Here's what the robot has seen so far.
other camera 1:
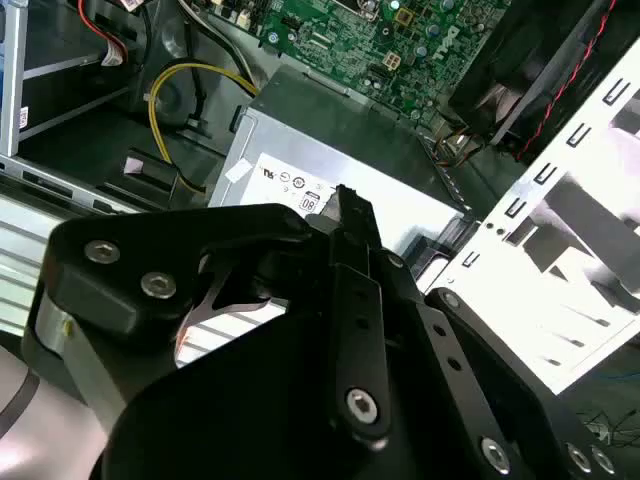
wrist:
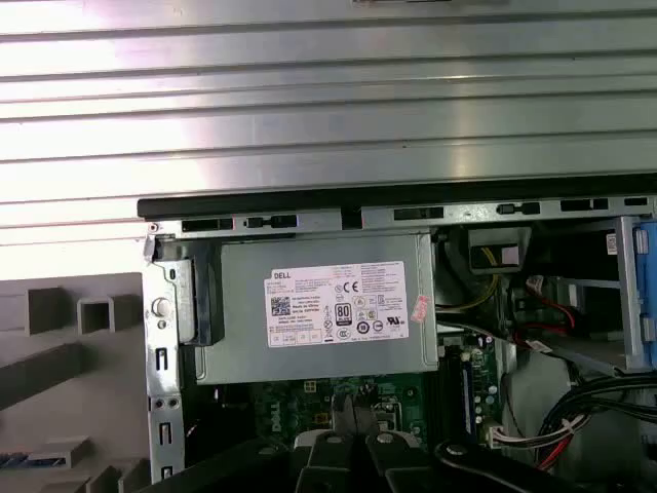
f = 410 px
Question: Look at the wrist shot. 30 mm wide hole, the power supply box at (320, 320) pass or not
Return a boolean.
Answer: False

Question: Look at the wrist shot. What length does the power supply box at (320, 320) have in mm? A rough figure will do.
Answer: Around 115 mm

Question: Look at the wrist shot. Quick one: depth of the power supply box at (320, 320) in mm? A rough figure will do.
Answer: Around 224 mm

